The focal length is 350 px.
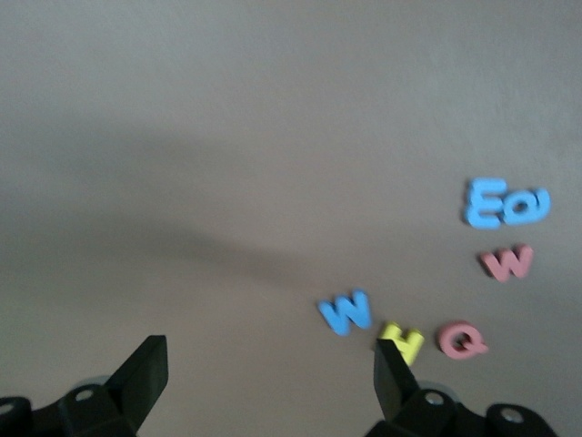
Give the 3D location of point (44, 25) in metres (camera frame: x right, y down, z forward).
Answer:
(-0.179, -0.141, 0.252)

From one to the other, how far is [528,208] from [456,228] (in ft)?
0.175

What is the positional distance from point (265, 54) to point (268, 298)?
189 millimetres

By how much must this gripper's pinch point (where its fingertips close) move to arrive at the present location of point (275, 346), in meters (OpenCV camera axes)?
(-0.005, 0.047, 0.145)

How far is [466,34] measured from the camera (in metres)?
0.238

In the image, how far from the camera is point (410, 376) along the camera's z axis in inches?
4.66

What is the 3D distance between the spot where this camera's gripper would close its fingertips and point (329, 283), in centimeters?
13.4

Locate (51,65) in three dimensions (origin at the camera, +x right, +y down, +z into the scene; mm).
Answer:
(-179, -116, 258)

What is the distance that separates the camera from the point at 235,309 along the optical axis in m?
0.302

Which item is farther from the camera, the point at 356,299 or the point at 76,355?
the point at 76,355

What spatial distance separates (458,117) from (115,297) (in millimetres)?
313

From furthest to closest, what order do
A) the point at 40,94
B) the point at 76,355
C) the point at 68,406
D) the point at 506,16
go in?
the point at 76,355 > the point at 40,94 > the point at 506,16 > the point at 68,406

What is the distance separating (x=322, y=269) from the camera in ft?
0.946

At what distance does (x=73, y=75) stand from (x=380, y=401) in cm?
29.3

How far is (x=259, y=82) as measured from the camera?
25.4 cm

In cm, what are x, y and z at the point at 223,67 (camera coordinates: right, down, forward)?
(-5.1, -11.1, 25.3)

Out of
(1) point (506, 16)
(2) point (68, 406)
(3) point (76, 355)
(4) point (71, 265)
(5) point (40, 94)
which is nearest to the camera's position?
(2) point (68, 406)

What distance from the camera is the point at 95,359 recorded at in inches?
12.68

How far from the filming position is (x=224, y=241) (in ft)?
0.940

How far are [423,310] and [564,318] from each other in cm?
11.5

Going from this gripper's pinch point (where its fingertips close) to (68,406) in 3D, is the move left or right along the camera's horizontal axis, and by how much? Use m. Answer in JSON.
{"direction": "left", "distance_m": 0.054}

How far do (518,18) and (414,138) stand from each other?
10.0cm

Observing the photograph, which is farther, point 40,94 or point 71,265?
point 71,265

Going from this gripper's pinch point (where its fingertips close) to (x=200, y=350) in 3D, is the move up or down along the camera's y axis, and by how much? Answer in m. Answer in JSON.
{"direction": "down", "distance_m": 0.053}

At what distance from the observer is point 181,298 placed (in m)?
0.301

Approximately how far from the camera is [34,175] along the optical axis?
281 millimetres

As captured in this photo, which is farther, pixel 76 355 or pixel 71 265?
pixel 76 355
